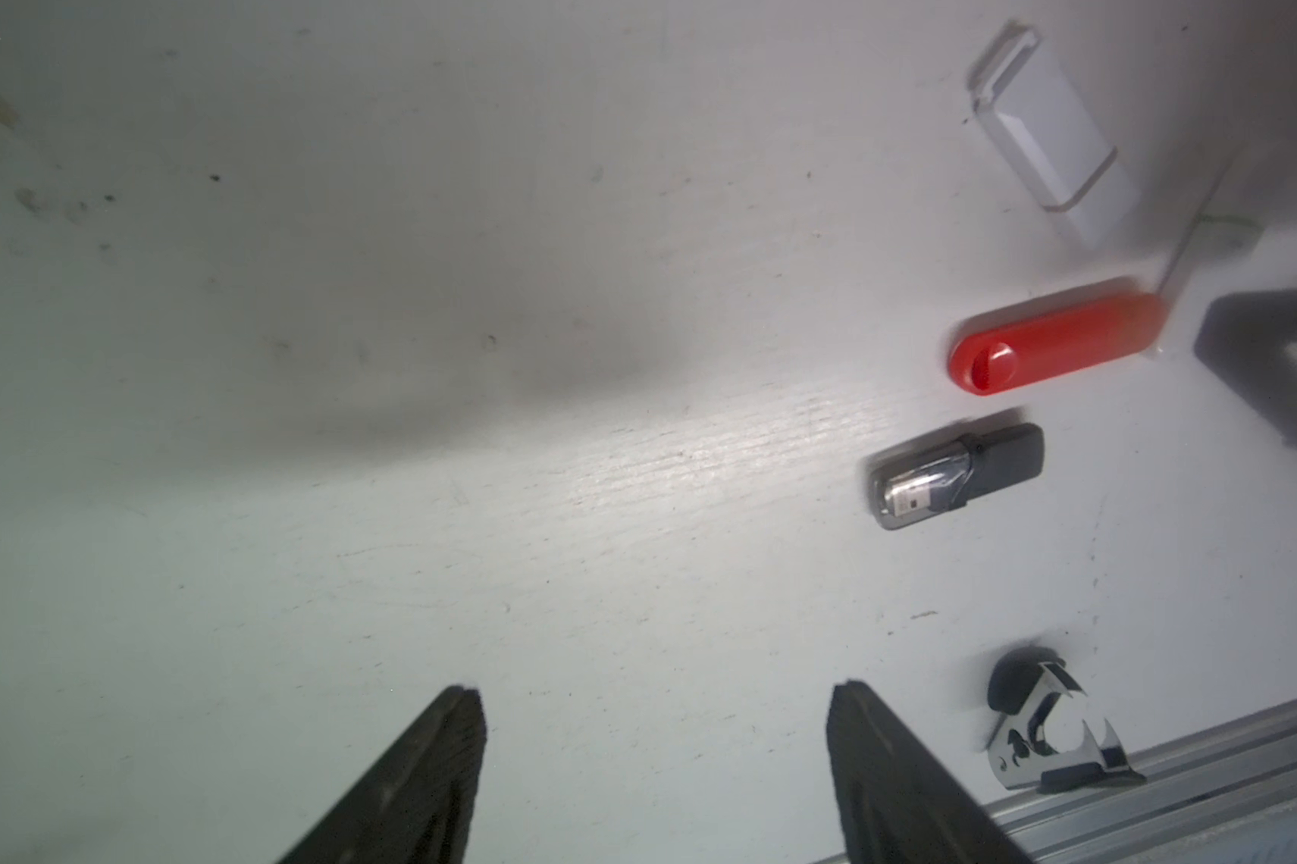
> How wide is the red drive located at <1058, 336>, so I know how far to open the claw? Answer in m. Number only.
0.018
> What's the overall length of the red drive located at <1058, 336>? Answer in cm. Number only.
6.9
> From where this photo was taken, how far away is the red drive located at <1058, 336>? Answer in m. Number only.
0.144
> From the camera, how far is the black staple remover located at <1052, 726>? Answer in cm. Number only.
18.9
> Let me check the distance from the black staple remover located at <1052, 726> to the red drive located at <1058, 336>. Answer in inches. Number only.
5.5
